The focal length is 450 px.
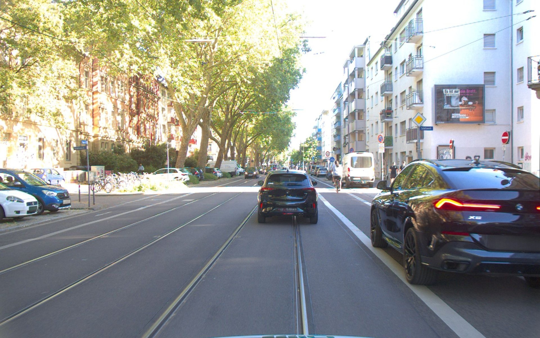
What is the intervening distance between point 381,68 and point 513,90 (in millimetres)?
17021

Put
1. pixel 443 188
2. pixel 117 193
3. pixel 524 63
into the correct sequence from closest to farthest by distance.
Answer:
pixel 443 188 < pixel 117 193 < pixel 524 63

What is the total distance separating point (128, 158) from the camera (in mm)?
50637

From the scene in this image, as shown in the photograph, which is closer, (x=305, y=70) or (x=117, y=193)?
(x=117, y=193)

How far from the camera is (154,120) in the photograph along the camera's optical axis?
232 ft

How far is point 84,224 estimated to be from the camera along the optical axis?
13.2 meters

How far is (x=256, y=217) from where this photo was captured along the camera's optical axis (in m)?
14.1

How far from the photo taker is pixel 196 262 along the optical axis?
24.4 ft

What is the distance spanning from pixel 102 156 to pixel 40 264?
4160cm

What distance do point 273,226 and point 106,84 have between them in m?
45.5

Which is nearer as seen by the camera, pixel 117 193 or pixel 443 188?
pixel 443 188

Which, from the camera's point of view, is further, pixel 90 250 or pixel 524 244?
pixel 90 250

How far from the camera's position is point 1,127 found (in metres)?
33.6

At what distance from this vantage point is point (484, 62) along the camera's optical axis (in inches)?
1349

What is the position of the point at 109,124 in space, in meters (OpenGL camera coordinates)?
(-19.02, 4.56, -52.45)

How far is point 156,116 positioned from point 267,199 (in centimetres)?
6530

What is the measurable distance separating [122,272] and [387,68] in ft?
149

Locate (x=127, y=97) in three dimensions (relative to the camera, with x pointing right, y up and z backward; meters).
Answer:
(-19.54, 8.75, -60.33)

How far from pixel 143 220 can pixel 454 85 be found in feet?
91.0

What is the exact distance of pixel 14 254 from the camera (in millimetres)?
8468

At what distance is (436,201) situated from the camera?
566 centimetres

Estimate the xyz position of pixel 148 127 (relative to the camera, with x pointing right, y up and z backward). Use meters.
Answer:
(-18.98, 5.57, -68.64)

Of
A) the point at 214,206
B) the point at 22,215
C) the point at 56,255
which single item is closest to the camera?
the point at 56,255
